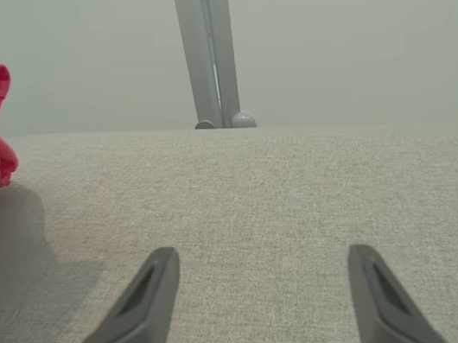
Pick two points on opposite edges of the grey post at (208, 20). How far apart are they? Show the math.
True span ≈ 7.0 cm
Endpoints: (179, 26), (230, 17)
Span in the image = √((230 - 179)² + (26 - 17)²) = 52 px
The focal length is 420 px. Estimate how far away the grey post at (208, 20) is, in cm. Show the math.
Depth = focal length · true span / span in the image = 420 · 7.0 / 52 = 56.5 cm
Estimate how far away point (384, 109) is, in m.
0.591
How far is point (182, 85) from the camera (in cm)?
61.9
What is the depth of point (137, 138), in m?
0.356
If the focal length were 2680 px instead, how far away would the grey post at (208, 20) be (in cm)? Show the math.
Depth = focal length · true span / span in the image = 2680 · 7.0 / 52 = 360.8 cm
